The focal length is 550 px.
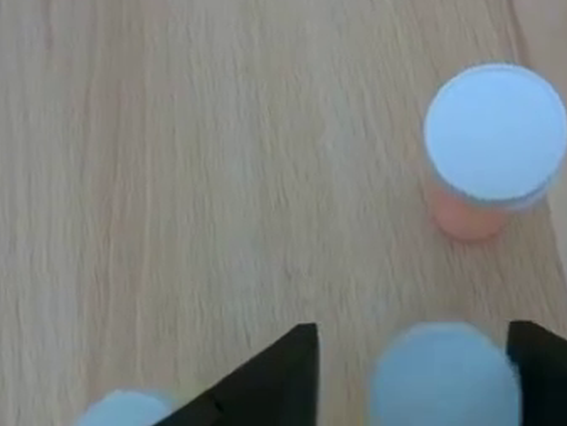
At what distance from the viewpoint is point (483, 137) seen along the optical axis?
9.5cm

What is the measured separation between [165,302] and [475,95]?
11.0cm

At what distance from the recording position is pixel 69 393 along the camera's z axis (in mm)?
168

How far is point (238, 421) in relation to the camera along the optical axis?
0.216 feet

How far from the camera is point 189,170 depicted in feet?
0.57

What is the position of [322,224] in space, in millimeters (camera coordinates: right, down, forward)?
(12, 4, 162)

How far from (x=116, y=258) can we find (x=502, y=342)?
11.7cm

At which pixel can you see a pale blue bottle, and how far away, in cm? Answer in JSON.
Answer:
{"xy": [445, 399], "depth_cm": 8.8}

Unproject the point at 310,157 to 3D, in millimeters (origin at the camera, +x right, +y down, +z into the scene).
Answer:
(9, -17, 167)

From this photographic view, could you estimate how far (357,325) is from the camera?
0.15 m

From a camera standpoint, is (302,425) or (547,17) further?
(547,17)

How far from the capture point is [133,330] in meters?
0.17

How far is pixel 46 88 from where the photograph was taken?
19.2 centimetres

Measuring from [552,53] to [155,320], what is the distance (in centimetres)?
26.7

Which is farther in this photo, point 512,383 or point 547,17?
point 547,17

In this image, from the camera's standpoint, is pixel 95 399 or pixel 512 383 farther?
pixel 95 399

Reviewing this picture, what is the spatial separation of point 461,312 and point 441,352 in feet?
0.20

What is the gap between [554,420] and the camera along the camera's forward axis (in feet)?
0.25
